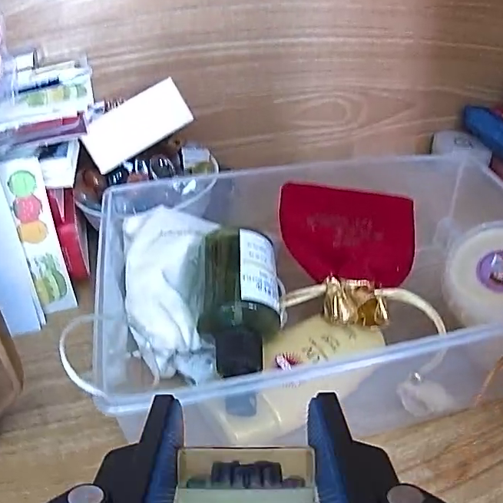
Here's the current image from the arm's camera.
Teleop here, how wide is the red pouch @ (352, 234) so I can set the jaws? No need to be exact.
=> approx. 78mm
Check which of the red pouch @ (352, 234) and the green bottle @ (237, 310) is farther from the camera.
=> the red pouch
How far is the red pouch @ (352, 234) located from the green bottle @ (237, 310)? No need to be exact.
=> approx. 81mm
